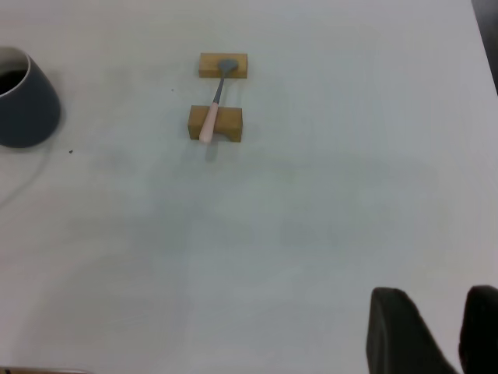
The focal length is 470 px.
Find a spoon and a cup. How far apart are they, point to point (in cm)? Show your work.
Spoon: pixel (226, 65), depth ≈ 64.8 cm
Cup: pixel (29, 104), depth ≈ 55.7 cm
Offset in the image plane ≈ 23.5 cm
Depth offset = 64.8 - 55.7 = 9.1 cm
Distance = √(offset in the image plane² + depth offset²) = √(23.5² + 9.1²) = 25.2 cm
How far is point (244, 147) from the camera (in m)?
0.593
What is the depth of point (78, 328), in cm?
48.3
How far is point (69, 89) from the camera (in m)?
0.639
